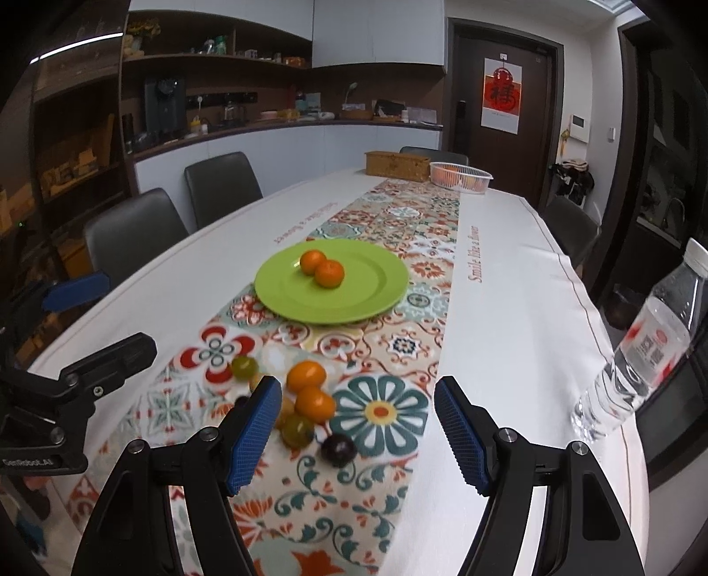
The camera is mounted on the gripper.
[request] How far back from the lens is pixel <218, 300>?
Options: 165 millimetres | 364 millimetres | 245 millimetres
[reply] 364 millimetres
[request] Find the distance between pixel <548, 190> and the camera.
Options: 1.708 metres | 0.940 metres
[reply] 1.708 metres
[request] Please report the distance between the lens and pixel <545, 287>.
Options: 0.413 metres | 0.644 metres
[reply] 0.413 metres
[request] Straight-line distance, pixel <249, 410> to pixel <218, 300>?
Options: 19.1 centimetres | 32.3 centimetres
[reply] 32.3 centimetres
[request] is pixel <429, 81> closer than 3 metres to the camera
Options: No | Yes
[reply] Yes
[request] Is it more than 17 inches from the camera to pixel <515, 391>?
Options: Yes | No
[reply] No
